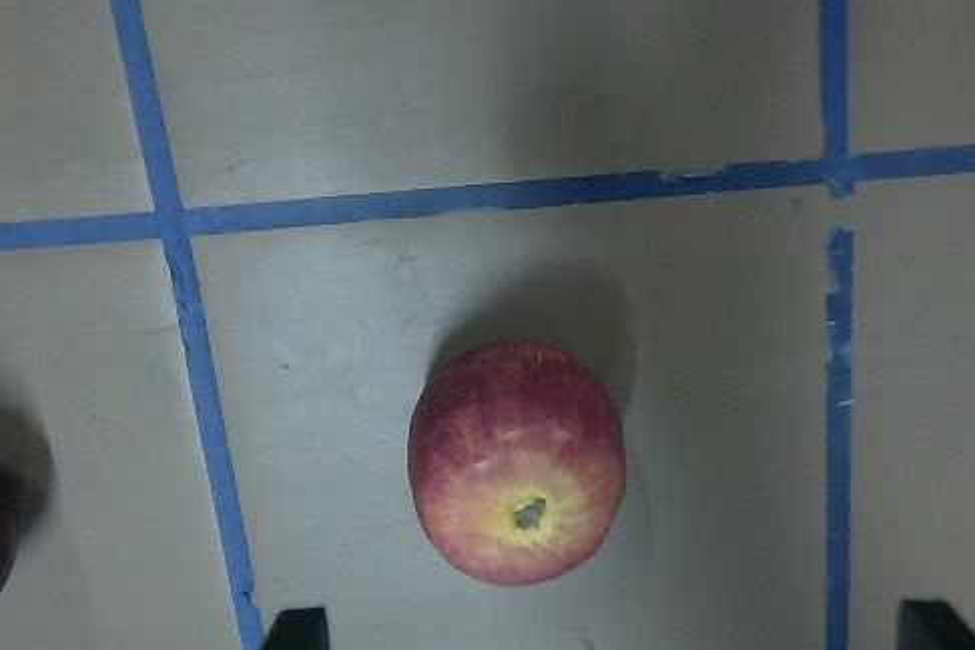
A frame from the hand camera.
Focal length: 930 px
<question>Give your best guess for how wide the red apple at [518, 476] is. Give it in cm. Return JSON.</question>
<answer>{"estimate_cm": 7.0}</answer>
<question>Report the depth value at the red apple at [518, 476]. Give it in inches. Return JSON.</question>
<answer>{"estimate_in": 11.4}</answer>
